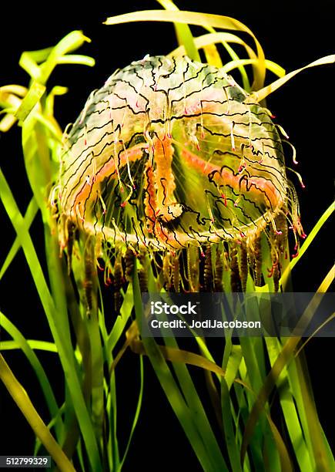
Tell me how wide the jellyfish bell at pixel <172, 160> is. A rough figure will do. Spell it out.
Answer:
One hundred thirteen millimetres.
Set the gripper width for the curved grass blade at pixel <199, 22>: how wide is it? A rough figure will do. Spell it out.
Answer:
Seven millimetres.
Depth to the yellow-green grass blade at pixel <174, 391>, please. A rough figure will do. Spell it out.
Answer:
Four hundred fourteen millimetres.
What's the spatial distance between the jellyfish bell at pixel <172, 160> and the yellow-green grass blade at pixel <174, 391>? A rough figure will do. Spell it out.
Answer:
One hundred twenty-two millimetres.
